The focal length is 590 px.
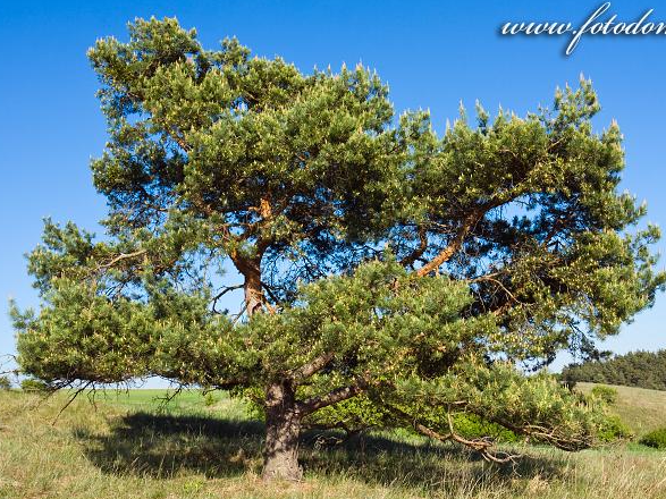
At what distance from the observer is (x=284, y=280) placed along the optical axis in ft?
58.3

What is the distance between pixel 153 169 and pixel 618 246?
12.3m

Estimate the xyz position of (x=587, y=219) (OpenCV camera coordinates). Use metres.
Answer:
(6.56, -0.78, 15.12)

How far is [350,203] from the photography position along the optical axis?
15.5 meters

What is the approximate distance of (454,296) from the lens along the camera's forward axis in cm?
1187

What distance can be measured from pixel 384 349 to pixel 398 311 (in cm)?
96

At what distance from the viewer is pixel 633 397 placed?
39614mm

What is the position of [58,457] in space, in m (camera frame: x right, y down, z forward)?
(-7.30, 5.54, 15.86)

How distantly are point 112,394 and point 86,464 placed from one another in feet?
70.0

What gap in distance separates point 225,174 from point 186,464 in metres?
8.44

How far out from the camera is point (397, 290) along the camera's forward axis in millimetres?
13270

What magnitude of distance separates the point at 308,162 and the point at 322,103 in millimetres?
1412

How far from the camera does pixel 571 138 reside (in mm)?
13966

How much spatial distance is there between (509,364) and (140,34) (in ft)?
42.2

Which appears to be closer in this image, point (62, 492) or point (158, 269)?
point (62, 492)

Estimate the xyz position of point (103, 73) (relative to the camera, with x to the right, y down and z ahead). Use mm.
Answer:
(-6213, -4785, 16206)

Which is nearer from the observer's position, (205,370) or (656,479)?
(205,370)

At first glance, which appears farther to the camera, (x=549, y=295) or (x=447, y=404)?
(x=549, y=295)

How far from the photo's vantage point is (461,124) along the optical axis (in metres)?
14.8

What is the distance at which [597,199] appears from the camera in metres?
14.0

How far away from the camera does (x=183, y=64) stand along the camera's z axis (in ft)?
51.9
